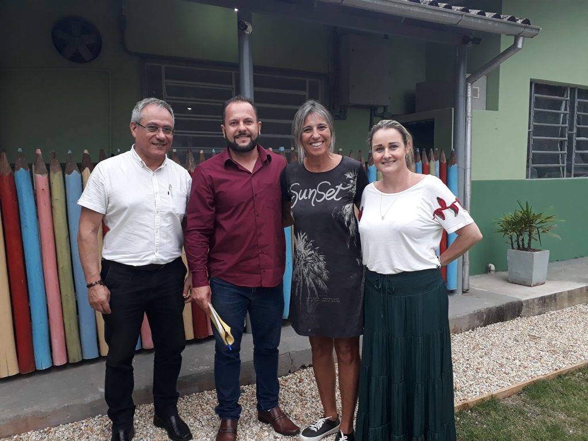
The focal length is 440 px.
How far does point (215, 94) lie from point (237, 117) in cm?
341

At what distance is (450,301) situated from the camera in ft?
15.8

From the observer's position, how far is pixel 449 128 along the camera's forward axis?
569cm

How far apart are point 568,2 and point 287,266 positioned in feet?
19.7

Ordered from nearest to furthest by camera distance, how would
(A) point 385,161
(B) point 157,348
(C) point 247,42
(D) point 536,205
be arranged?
1. (A) point 385,161
2. (B) point 157,348
3. (C) point 247,42
4. (D) point 536,205

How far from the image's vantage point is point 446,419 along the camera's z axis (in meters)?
2.30

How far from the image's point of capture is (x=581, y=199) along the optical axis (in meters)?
6.97

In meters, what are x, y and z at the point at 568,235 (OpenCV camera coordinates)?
(4.32, 0.24, 6.93)

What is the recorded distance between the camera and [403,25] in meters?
4.36

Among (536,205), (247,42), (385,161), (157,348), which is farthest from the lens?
(536,205)

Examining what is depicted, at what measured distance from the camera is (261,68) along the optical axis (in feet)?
19.1

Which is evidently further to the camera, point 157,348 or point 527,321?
point 527,321

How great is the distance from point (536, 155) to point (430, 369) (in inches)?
220

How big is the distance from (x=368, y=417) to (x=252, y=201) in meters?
1.33

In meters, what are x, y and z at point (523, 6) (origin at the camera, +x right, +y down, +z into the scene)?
(3.14, -2.92, 6.02)

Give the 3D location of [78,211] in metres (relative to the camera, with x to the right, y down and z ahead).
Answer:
(-1.57, -0.07, 3.22)

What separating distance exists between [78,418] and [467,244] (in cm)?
267

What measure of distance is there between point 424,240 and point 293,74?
4.46 m

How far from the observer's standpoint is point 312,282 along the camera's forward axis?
2477 millimetres

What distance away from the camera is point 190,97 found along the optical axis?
216 inches

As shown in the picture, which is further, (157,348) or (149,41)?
(149,41)

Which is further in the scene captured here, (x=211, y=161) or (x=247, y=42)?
(x=247, y=42)

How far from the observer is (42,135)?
15.5ft
